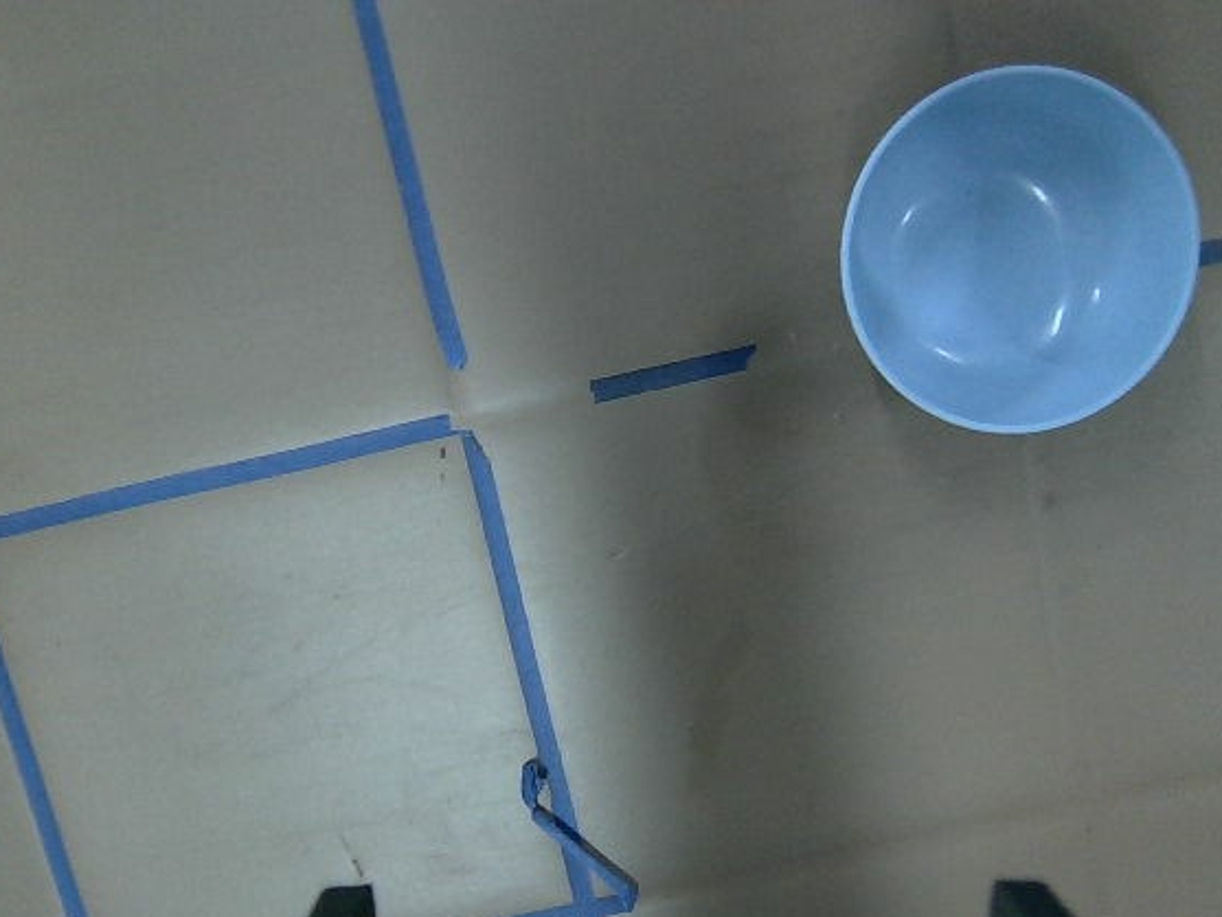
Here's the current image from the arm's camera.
What's the camera depth reading for the blue bowl seen at [1019, 246]?
Answer: approximately 16.8 inches
In the real world, how wide is the blue bowl seen at [1019, 246]?
Answer: approximately 5.2 inches
